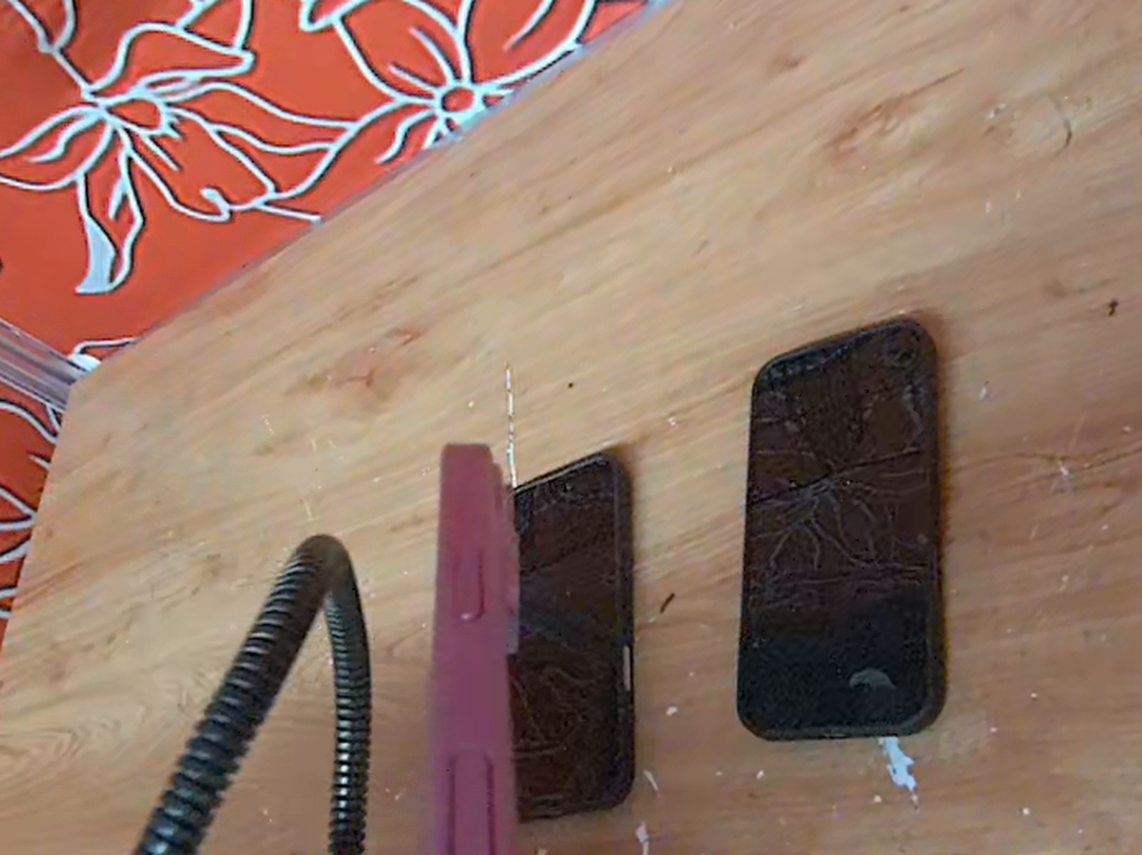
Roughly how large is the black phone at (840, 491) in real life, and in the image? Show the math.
True size ≈ 14.8 cm
Edges: (840, 337), (840, 735)
Size in pixels = 735 - 337 = 398 px
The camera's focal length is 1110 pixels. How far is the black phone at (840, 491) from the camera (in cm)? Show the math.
Depth = focal length * true size / size in pixels = 1110 * 14.8 / 398 = 41.3 cm
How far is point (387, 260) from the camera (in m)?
0.719
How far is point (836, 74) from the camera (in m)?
0.510
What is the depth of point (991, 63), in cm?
45.3
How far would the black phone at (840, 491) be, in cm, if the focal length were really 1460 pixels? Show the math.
Depth = focal length * true size / size in pixels = 1460 * 14.8 / 398 = 54.3 cm
